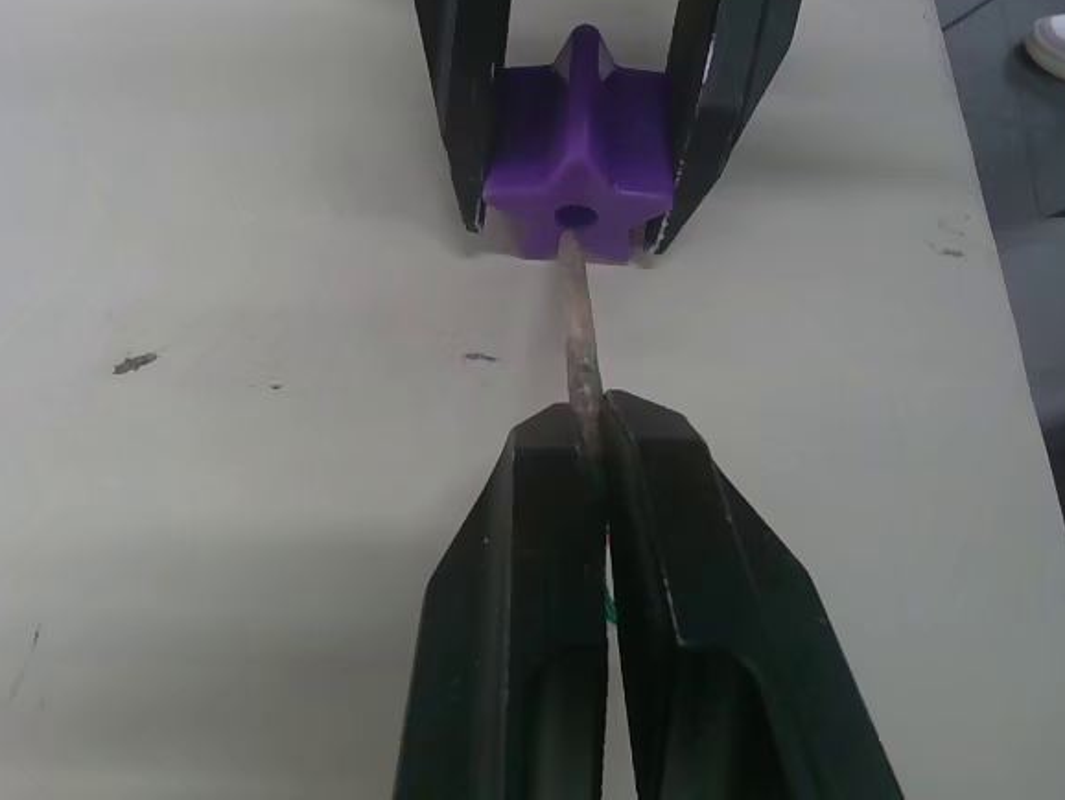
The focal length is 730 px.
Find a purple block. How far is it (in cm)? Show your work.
Position in the image: (581, 163)
Edges: (578, 226), (583, 26)
Span in pixels = sqrt((583 - 578)**2 + (226 - 26)**2) = 200 px
Physical span ~ 3.3 cm
Distance = focal length * physical span / span in pixels = 730 * 3.3 / 200 = 12.0 cm
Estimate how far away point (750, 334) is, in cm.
13.3
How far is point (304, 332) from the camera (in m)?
0.130
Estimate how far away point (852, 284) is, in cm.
13.8
